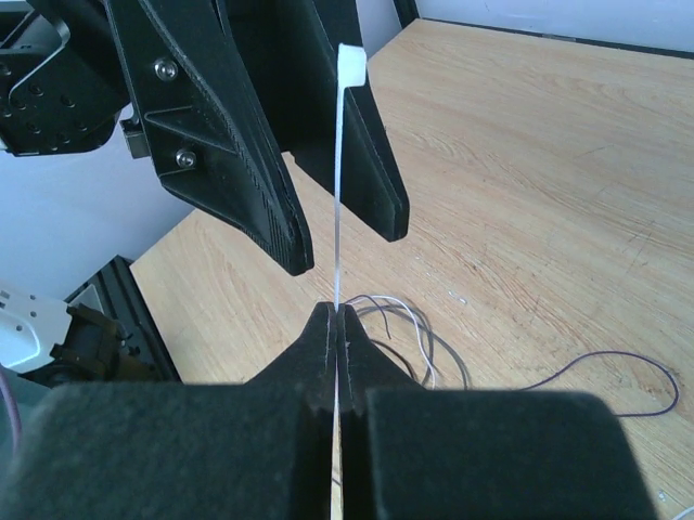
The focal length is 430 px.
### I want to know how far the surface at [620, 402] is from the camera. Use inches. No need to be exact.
13 inches.

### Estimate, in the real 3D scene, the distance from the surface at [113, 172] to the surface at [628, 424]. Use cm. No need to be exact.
77 centimeters.

